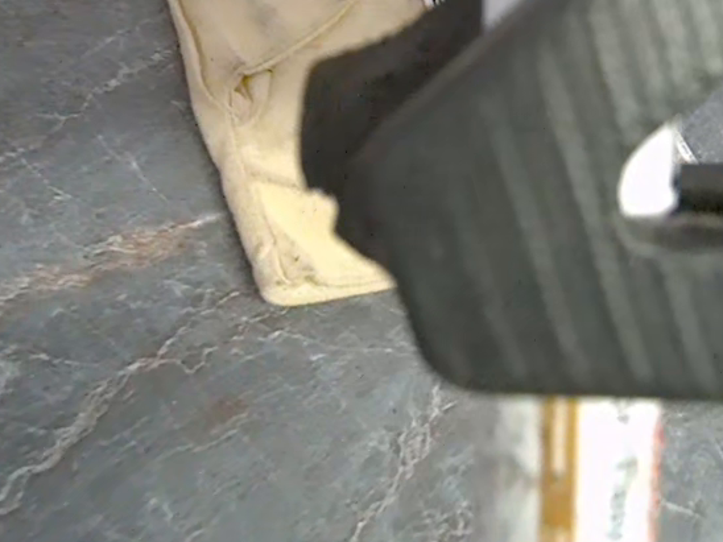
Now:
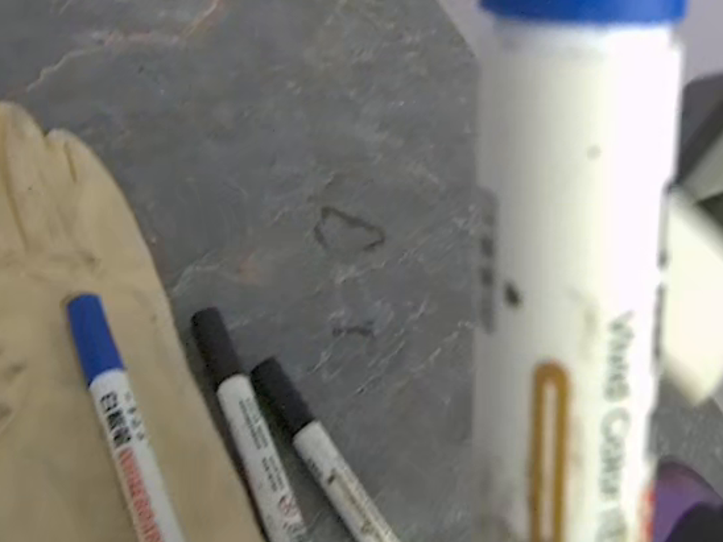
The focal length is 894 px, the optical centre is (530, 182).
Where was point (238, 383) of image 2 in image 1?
hidden
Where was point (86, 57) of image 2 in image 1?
out of view
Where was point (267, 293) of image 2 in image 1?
out of view
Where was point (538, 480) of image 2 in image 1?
moved
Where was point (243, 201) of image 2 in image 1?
out of view
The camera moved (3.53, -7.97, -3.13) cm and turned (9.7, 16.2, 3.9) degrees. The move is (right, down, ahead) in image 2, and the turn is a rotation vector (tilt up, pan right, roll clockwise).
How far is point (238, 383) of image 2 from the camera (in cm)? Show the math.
Same point in image 1: hidden, so can't triangulate
Estimated depth ≈ 38.3 cm
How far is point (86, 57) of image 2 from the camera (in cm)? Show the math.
Same point in image 1: out of view, so can't triangulate
Estimated depth ≈ 45.8 cm
